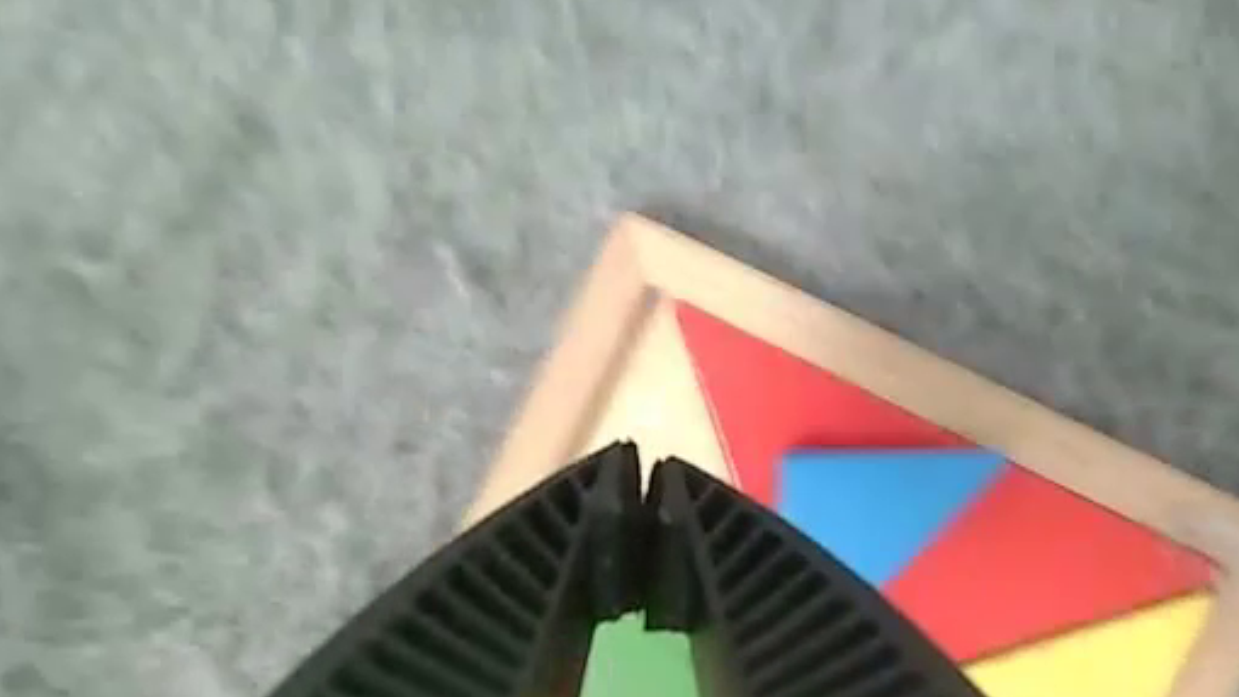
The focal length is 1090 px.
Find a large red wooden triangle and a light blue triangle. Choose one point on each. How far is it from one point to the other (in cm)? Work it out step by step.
Large red wooden triangle: pixel (1036, 562), depth ≈ 17.2 cm
Light blue triangle: pixel (868, 503), depth ≈ 17.4 cm
Offset across the image ≈ 2.7 cm
Depth offset = 17.4 - 17.2 = 0.2 cm
Distance = sqrt(offset across the image^2 + depth offset^2) = sqrt(2.7^2 + 0.2^2) = 2.7 cm
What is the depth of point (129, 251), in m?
0.193
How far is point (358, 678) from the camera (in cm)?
8.9
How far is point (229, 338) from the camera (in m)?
0.192
